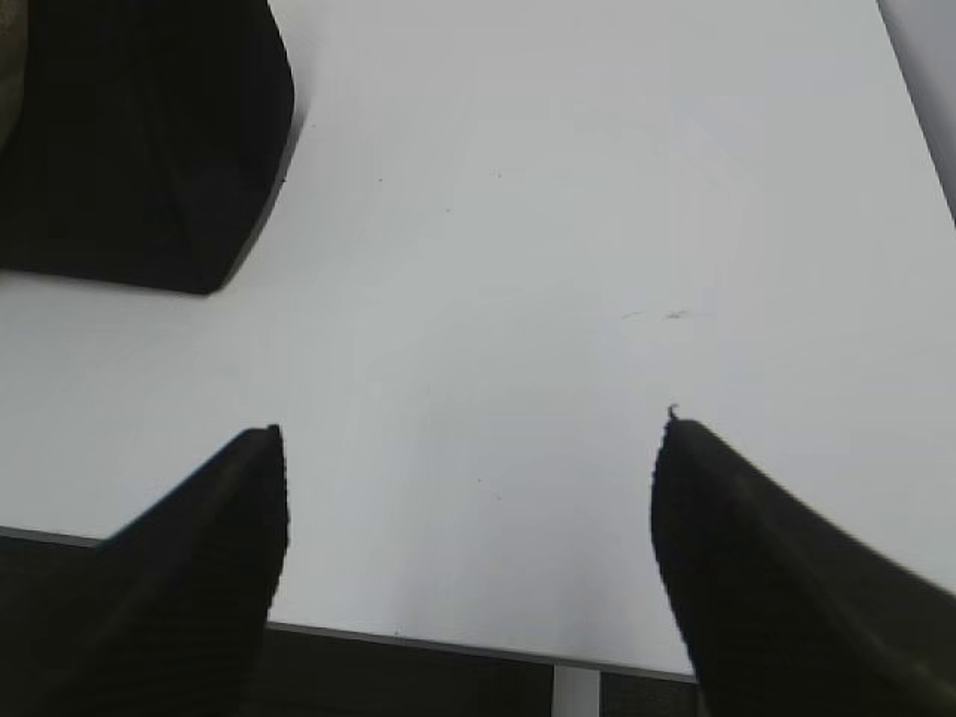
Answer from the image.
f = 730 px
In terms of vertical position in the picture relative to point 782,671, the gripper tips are further up.
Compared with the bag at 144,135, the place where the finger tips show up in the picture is lower.
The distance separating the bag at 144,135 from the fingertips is 10 inches.
